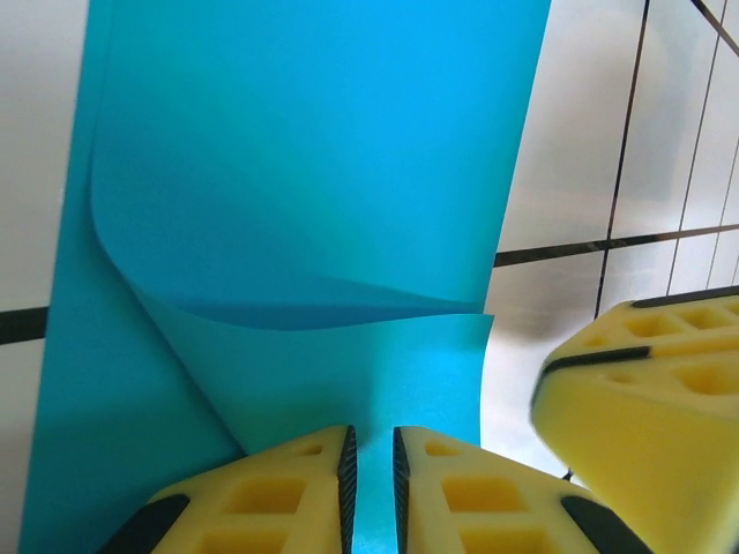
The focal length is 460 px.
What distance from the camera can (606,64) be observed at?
5.75 inches

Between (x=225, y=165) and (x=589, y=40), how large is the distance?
0.404ft

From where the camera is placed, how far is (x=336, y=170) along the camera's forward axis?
82 mm

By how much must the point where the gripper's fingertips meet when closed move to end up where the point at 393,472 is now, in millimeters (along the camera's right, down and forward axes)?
(5, 11, 13)

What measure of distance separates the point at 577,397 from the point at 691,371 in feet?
0.071

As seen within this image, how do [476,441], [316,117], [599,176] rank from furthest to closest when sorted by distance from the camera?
[599,176] → [476,441] → [316,117]

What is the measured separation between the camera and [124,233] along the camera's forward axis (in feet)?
0.198

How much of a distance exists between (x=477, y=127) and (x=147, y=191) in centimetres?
7.6

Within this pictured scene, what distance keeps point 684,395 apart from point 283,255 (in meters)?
0.074

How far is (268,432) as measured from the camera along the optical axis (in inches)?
3.19

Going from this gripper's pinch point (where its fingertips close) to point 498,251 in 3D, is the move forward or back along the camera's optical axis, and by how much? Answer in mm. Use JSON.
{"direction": "forward", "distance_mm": 29}

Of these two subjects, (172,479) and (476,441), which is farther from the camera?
(476,441)

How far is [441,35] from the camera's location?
9.3 centimetres

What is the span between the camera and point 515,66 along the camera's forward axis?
0.368ft

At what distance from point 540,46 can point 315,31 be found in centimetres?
7.2

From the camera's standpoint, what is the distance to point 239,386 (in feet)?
0.247

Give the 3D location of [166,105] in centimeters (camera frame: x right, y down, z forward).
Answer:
(-2.7, -2.3, 6.1)

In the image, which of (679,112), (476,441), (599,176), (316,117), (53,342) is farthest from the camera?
(679,112)

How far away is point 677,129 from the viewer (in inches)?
8.14

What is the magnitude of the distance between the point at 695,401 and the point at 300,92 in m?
0.085

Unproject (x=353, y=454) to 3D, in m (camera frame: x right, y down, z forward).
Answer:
(-0.003, 0.033, 0.086)

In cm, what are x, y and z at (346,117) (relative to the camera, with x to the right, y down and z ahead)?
(-0.4, -2.9, 8.2)

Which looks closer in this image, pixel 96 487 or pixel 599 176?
pixel 96 487

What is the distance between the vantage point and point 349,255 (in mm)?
87

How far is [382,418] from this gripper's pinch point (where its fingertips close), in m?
0.009

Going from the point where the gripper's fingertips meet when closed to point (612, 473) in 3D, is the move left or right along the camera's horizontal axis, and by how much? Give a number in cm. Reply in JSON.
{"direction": "right", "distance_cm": 4.6}

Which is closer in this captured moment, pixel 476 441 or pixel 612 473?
pixel 612 473
